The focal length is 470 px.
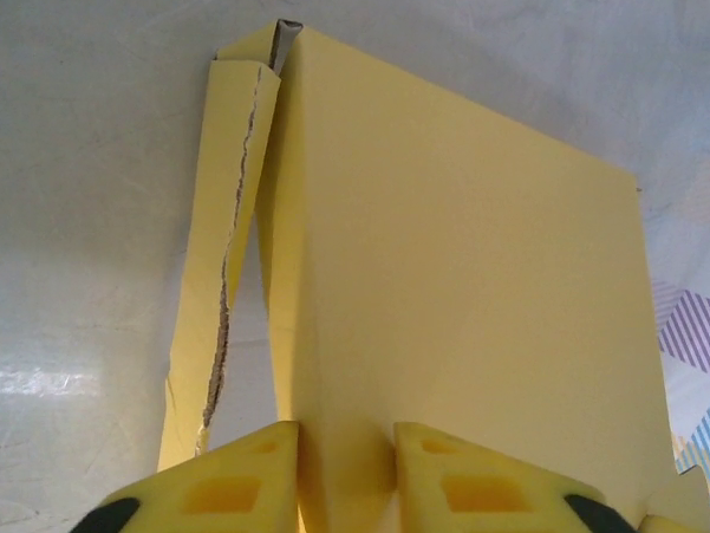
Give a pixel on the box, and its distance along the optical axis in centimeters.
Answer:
(447, 283), 11.8 centimeters

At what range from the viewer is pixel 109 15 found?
90 mm

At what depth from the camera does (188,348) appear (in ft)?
0.398

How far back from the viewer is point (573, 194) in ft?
0.541

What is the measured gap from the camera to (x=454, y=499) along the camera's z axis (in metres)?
0.069

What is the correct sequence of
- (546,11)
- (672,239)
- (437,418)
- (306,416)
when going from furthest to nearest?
(672,239) → (546,11) → (437,418) → (306,416)

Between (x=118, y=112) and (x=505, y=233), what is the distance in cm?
10.4

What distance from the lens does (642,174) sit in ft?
1.025

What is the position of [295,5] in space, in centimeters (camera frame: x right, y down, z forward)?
(-1.5, -6.4, 11.4)

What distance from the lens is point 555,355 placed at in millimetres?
151

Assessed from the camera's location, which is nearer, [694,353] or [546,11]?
[546,11]

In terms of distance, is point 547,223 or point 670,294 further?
point 670,294

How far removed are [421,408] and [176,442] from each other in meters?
0.073

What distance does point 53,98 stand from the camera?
0.294 ft

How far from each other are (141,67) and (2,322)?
6.3 centimetres

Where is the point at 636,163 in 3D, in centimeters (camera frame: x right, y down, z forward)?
(18.0, -6.6, 29.9)

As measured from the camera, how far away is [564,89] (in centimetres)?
20.8

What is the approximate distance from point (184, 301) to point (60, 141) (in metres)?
0.048
